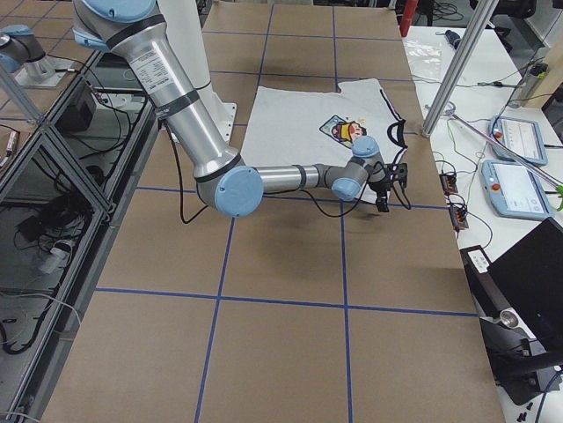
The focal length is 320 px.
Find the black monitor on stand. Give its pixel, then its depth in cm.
(522, 342), 99.2 cm
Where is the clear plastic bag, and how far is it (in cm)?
(427, 60), 196.7 cm
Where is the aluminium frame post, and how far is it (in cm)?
(483, 15), 101.3 cm
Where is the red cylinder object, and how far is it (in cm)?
(408, 14), 201.6 cm
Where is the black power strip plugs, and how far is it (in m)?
(458, 214), 1.287 m
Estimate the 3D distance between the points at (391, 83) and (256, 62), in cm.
73.0
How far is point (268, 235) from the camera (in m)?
1.15
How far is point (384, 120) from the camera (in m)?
1.50
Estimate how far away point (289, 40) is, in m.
1.91
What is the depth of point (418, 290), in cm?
103.9
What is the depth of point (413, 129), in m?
1.47
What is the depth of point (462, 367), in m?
0.91
